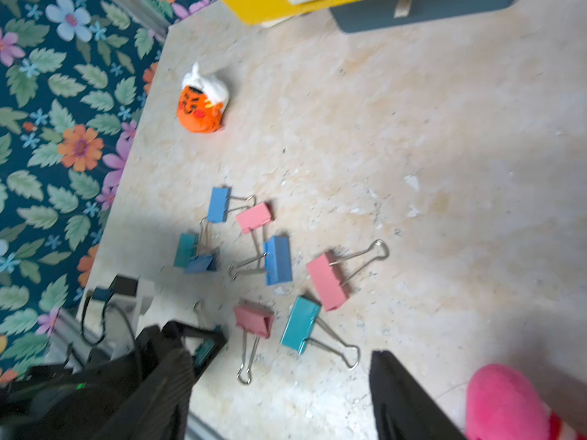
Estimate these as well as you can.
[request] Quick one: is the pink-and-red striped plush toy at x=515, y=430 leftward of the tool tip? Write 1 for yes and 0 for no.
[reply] 0
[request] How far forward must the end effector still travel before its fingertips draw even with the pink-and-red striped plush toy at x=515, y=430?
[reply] ~2.3 centimeters
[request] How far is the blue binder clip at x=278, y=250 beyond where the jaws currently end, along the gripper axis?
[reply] ~21.6 centimeters
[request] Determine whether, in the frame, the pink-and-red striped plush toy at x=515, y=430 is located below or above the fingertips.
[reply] below
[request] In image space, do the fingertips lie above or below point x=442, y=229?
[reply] below
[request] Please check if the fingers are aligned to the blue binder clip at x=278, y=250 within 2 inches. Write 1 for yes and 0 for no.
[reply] 0
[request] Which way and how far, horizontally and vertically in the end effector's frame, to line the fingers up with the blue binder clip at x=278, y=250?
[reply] right: 0.1 centimeters, down: 10.7 centimeters
